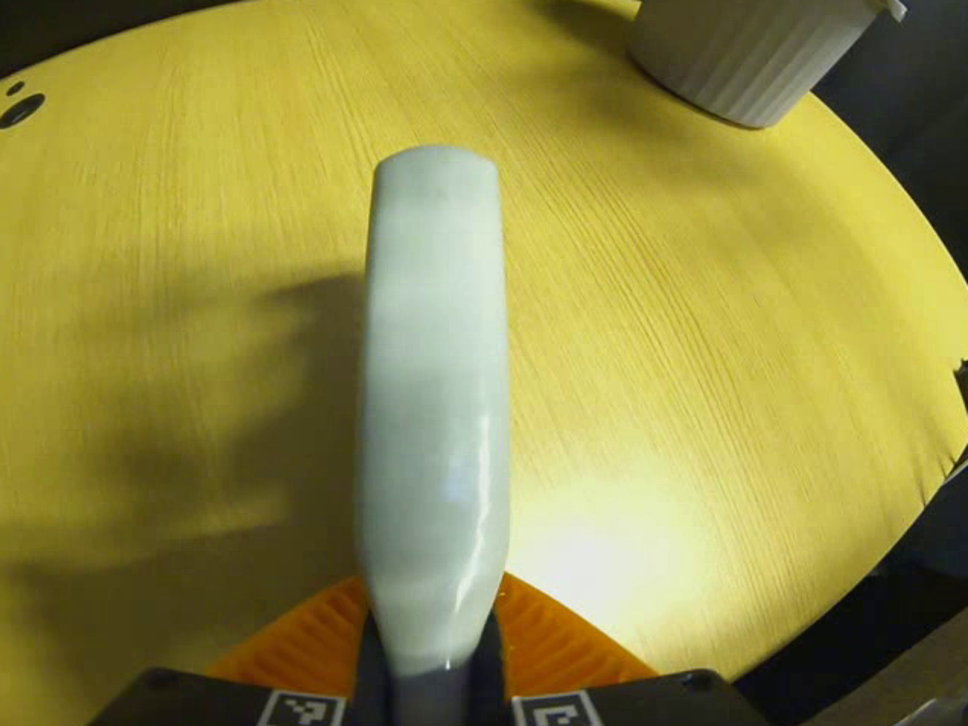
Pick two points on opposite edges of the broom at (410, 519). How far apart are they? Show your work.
True size: about 3.4 cm
Opposite edges: (356, 519), (509, 519)
Size in pixels = 509 - 356 = 153 px
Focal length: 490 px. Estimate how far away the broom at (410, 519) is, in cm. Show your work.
Depth = focal length * true size / size in pixels = 490 * 3.4 / 153 = 10.9 cm
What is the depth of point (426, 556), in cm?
9.7
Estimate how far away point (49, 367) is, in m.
0.198
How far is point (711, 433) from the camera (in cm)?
22.0
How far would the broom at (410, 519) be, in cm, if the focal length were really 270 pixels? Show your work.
Depth = focal length * true size / size in pixels = 270 * 3.4 / 153 = 6.0 cm
